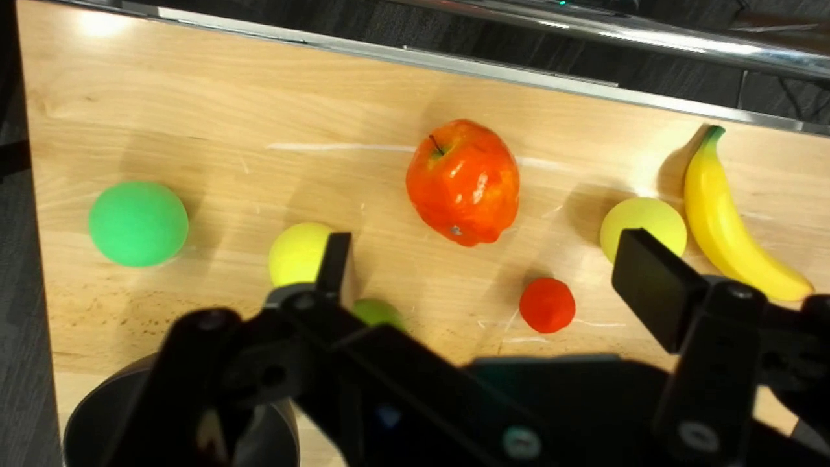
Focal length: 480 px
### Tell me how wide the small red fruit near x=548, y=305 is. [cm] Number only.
4.4

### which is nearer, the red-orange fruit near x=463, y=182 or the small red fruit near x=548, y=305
red-orange fruit

